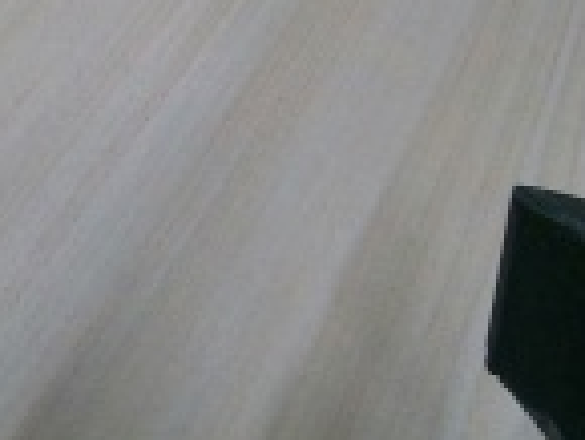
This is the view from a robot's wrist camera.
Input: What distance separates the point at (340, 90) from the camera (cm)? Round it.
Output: 16cm
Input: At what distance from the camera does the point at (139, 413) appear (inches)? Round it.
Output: 5in
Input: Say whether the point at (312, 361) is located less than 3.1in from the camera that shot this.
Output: No
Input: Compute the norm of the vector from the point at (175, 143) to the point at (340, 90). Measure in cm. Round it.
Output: 3cm
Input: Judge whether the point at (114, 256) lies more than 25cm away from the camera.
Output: No
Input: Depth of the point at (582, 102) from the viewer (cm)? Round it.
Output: 17cm
